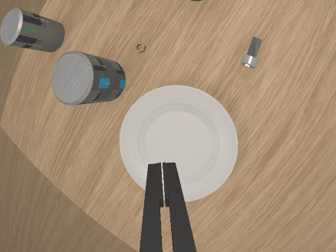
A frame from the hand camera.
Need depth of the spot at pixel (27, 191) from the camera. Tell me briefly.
It's roughly 1.350 m from the lens.
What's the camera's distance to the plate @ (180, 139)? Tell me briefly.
About 0.343 m.
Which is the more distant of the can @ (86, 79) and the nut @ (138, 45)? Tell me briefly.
The nut, it's more distant.
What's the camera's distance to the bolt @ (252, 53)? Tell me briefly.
Maybe 0.284 m.
